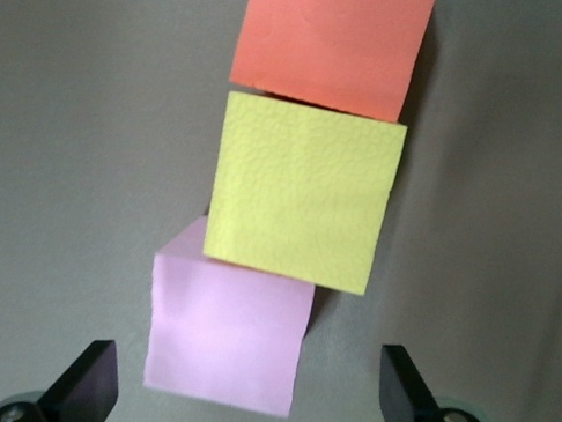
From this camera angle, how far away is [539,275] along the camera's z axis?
0.219 meters

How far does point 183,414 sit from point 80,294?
8.9cm

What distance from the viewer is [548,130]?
202mm

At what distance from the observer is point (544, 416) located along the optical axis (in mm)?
238

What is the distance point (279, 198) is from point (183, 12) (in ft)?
0.350

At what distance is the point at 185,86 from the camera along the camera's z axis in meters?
0.209

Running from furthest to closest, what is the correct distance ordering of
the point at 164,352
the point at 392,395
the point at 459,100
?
the point at 459,100, the point at 164,352, the point at 392,395

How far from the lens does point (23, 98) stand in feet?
0.706

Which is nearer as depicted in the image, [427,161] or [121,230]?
[427,161]

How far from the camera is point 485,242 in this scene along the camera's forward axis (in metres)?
0.217

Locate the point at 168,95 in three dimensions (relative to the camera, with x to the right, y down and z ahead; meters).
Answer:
(-0.053, -0.055, 0.210)

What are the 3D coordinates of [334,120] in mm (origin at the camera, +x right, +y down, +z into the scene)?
(18, -29, 146)

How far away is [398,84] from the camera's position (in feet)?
0.473

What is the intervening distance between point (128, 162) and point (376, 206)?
129 mm

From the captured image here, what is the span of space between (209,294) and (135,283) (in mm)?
83

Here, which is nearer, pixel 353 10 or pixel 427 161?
pixel 353 10

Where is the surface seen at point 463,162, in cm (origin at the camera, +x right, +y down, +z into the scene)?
(8.5, -2.3, 20.8)

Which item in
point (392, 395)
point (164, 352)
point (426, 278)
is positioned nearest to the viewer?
point (392, 395)

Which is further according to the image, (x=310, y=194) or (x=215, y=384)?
(x=215, y=384)

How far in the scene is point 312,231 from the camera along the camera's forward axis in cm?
15.6

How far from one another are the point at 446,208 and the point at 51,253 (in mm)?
203

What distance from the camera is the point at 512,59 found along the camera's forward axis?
19.5 cm

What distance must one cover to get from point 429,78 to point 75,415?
0.185 m
